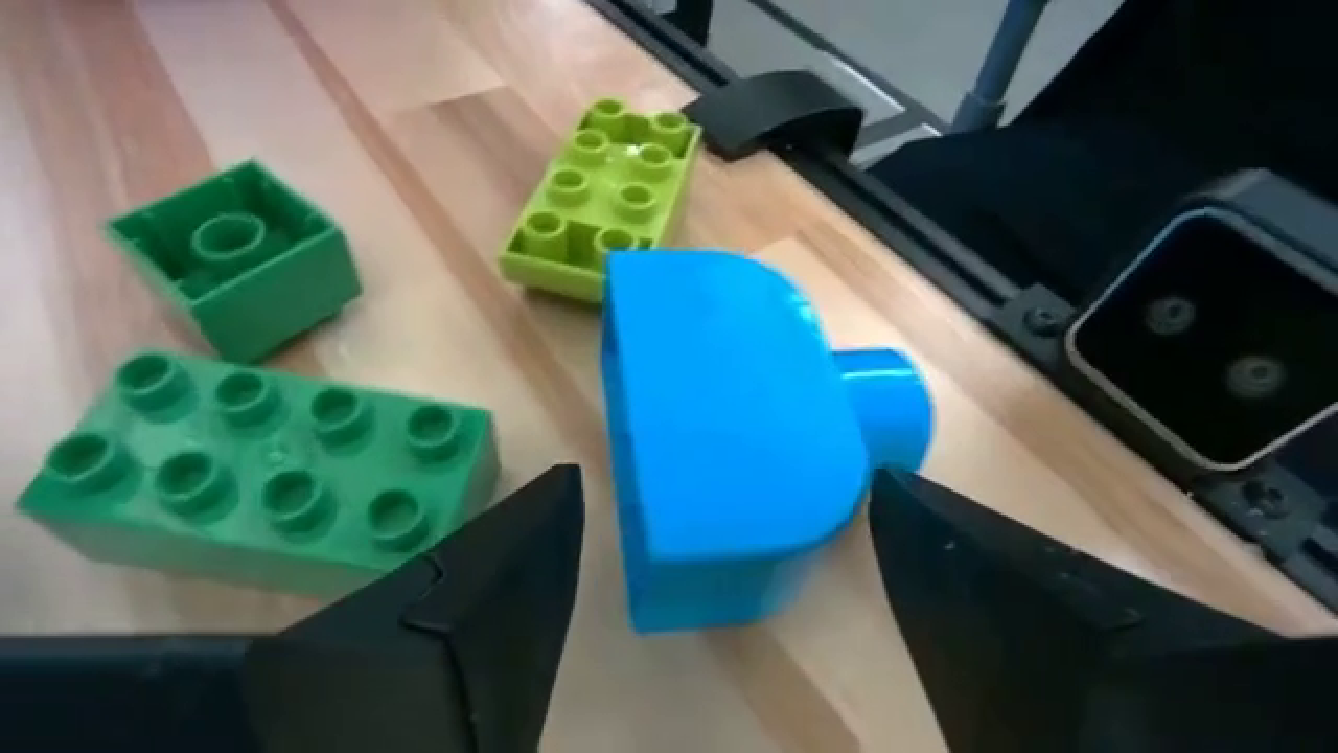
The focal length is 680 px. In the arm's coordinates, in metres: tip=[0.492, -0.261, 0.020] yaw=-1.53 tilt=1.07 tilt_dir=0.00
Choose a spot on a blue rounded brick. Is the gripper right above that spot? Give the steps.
Blue rounded brick: at (732, 440)
Spot straight below the gripper: (735, 501)
Error right in the image: about -0.002 m
Error up in the image: about 0.003 m
Image right, in the arm's axes = (cos(yaw), sin(yaw)) = (cos(-1.53), sin(-1.53)) = (0.041, -0.999)
Image up, in the arm's axes = (-sin(yaw), cos(yaw)) = (0.999, 0.041)
Move = error right * image right + error up * image up = -0.002 * (0.041, -0.999) + 0.003 * (0.999, 0.041) = (0.003, 0.002) m
Goal = tip + move = (0.492, -0.261) + (0.003, 0.002) = (0.495, -0.259) m
Distance to move = sqrt(0.003^2 + 0.002^2) = 0.004 m
Lined up (within 0.02 m)? 0.004 < 0.02, so yes
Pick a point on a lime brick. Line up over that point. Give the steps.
Lime brick: at (603, 189)
Spot straight below the gripper: (735, 501)
Error right in the image: about -0.027 m
Error up in the image: about 0.082 m
Image right, in the arm's axes = (cos(yaw), sin(yaw)) = (cos(-1.53), sin(-1.53)) = (0.041, -0.999)
Image up, in the arm's axes = (-sin(yaw), cos(yaw)) = (0.999, 0.041)
Move = error right * image right + error up * image up = -0.027 * (0.041, -0.999) + 0.082 * (0.999, 0.041) = (0.081, 0.030) m
Goal = tip + move = (0.492, -0.261) + (0.081, 0.030) = (0.573, -0.231) m
Distance to move = sqrt(0.081^2 + 0.030^2) = 0.086 m
Lined up already (within 0.02 m)? 0.086 >= 0.02, so no
